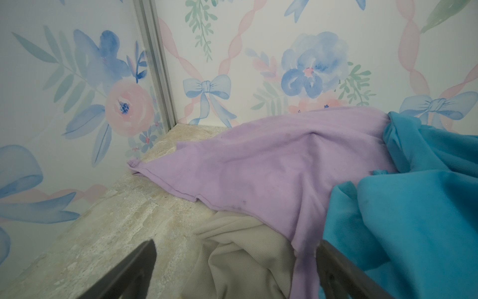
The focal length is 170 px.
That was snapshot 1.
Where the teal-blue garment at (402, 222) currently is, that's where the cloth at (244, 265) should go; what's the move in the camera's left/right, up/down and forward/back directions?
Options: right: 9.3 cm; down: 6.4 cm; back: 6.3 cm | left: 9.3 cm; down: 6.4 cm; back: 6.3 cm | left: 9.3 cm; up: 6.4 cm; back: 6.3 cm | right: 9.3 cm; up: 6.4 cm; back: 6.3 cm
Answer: right: 9.3 cm; up: 6.4 cm; back: 6.3 cm
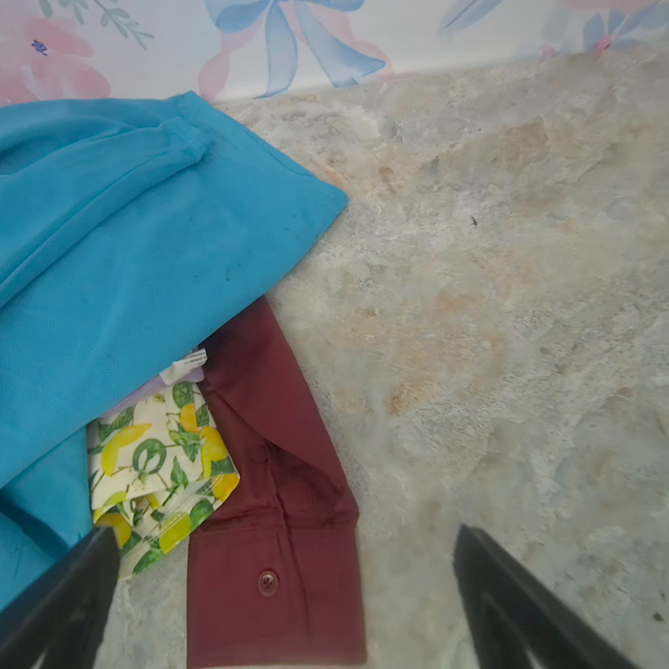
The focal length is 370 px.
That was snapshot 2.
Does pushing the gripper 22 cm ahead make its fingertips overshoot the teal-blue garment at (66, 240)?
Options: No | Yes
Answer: Yes
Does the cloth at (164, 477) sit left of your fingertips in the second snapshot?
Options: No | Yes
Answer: Yes
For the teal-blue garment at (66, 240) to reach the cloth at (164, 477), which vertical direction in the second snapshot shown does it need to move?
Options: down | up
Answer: down
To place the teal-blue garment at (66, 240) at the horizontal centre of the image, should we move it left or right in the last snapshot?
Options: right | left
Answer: right
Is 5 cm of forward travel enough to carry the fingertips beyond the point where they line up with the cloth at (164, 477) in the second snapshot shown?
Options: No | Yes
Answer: No
